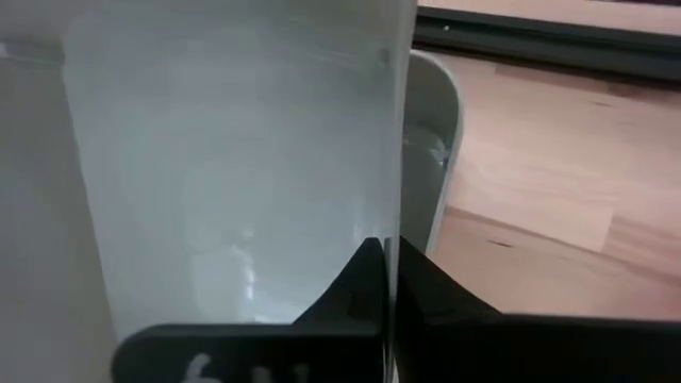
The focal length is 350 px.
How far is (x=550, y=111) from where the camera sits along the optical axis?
20.8cm

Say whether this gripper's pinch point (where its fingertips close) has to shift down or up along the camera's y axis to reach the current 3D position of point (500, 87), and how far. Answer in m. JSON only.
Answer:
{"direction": "up", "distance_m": 0.085}

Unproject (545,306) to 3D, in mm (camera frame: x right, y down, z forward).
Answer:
(119, 67, 202)

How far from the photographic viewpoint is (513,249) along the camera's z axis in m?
0.21

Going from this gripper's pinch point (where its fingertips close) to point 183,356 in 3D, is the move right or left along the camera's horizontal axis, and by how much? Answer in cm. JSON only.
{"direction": "left", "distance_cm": 2.7}

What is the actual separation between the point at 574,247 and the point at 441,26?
156 millimetres

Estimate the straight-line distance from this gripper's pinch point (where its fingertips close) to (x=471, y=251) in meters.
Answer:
0.13

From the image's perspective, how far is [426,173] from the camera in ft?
0.73

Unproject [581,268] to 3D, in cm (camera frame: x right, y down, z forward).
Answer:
(13.8, 4.3, 19.7)

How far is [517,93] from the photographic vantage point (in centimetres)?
21.4

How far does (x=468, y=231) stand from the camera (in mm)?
219

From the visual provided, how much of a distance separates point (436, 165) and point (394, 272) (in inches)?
6.04

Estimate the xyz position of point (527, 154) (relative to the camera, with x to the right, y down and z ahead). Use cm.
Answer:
(11.3, -2.4, 21.0)

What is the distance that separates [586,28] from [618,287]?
5.80 inches

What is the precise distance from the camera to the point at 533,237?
0.21 metres

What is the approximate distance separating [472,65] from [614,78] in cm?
7.9

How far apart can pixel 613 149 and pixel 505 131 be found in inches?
2.30

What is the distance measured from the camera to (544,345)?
0.04 metres

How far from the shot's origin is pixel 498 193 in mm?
213

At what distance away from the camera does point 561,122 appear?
206 millimetres

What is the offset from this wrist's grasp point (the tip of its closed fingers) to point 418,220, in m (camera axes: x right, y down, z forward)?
(0.038, -0.001, 0.111)

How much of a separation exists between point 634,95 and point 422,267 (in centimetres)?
20.0
